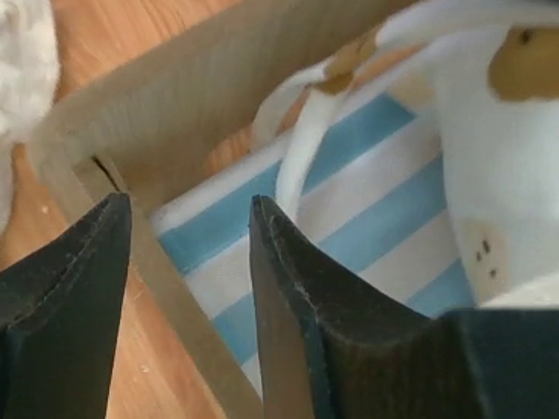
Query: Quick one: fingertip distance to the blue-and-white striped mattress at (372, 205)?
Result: 12.6 cm
